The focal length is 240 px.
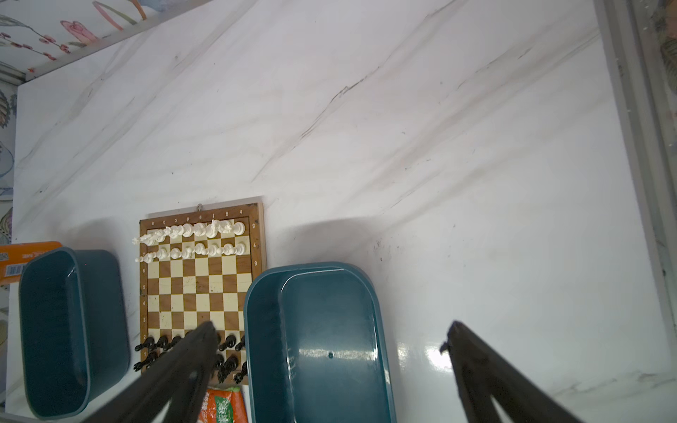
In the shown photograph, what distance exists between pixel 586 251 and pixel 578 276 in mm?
26

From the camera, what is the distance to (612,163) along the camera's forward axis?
9.76 inches

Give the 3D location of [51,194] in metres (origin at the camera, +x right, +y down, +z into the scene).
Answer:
(-0.613, -0.011, 0.519)

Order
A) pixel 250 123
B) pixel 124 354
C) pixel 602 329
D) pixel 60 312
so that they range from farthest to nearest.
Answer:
pixel 60 312
pixel 124 354
pixel 250 123
pixel 602 329

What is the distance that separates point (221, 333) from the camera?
352mm

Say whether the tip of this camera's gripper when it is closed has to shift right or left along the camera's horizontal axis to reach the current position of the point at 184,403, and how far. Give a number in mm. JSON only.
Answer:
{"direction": "left", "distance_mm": 48}

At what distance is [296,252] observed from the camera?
1.128 feet

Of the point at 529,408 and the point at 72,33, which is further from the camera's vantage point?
the point at 72,33

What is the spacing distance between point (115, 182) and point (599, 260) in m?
0.739

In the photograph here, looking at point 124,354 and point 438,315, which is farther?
point 124,354

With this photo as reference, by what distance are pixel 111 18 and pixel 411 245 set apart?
0.719 meters

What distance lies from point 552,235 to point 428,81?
0.220m

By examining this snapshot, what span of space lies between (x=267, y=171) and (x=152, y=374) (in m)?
0.317

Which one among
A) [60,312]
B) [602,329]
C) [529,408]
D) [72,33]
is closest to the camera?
[529,408]

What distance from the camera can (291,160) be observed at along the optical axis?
1.170 feet

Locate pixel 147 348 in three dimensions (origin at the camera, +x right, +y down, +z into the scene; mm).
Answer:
(-294, 223, 379)

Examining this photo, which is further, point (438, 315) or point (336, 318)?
point (336, 318)

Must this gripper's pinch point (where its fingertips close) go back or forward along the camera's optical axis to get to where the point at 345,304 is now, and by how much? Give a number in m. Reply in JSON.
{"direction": "forward", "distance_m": 0.220}

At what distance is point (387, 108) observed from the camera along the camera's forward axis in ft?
1.052

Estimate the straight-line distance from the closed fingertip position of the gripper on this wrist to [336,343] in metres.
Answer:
0.254

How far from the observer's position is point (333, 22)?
353 millimetres

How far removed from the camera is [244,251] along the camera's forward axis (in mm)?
349

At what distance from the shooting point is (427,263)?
29.2cm

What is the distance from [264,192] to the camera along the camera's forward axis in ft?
1.200

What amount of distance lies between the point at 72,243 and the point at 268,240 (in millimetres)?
455

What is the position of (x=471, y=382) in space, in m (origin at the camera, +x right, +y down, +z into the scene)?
(0.048, 0.059, 0.081)

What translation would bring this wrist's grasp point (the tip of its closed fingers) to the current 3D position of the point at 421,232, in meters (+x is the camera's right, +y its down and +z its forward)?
(0.114, -0.012, 0.202)
